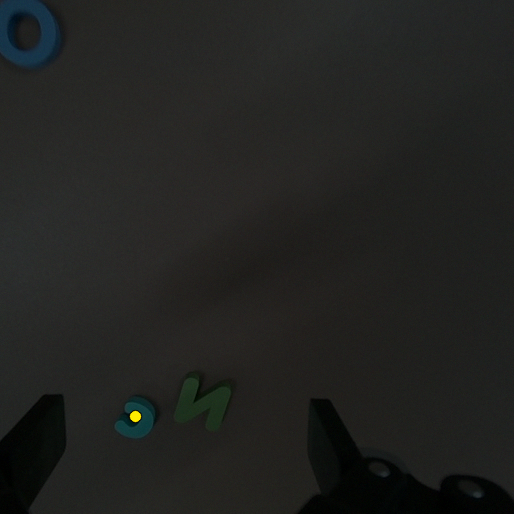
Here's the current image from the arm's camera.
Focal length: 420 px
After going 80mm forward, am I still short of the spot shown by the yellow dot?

Yes.

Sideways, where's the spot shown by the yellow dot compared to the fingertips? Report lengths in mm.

40 to the left

